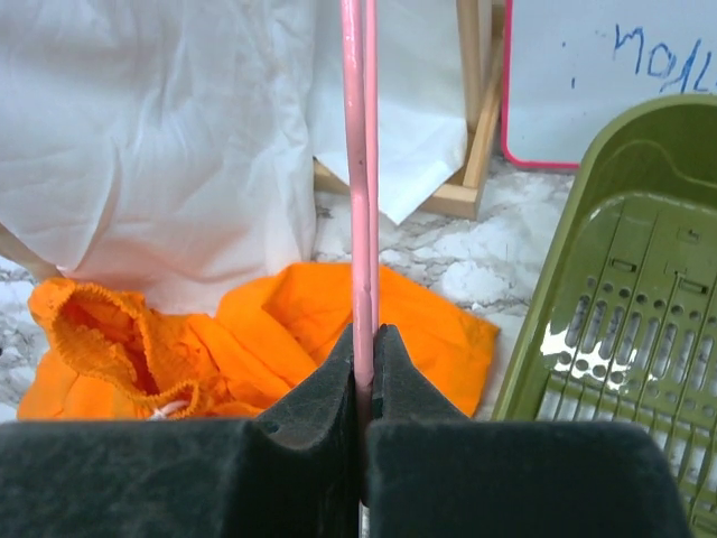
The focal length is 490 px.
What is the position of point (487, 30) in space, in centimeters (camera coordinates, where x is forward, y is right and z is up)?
(40.9, 11.1, 20.4)

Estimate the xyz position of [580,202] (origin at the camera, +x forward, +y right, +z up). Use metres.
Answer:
(0.337, 0.160, 0.048)

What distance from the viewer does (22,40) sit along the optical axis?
297mm

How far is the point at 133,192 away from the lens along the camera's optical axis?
1.294 ft

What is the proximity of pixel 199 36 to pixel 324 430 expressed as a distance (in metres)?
0.39

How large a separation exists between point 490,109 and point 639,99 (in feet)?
0.45

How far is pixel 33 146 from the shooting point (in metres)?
0.33

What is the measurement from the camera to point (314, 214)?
0.53m

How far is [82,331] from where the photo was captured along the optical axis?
45.8 centimetres

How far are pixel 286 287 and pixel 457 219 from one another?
195mm

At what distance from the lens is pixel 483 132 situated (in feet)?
1.57

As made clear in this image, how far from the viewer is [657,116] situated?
33.3 cm

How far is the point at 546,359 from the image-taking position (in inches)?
17.66

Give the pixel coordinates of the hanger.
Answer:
[362, 168]

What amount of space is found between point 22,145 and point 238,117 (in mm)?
179

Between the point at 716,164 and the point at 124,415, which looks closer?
the point at 716,164

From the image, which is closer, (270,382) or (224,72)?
(224,72)

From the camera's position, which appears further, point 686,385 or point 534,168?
point 534,168
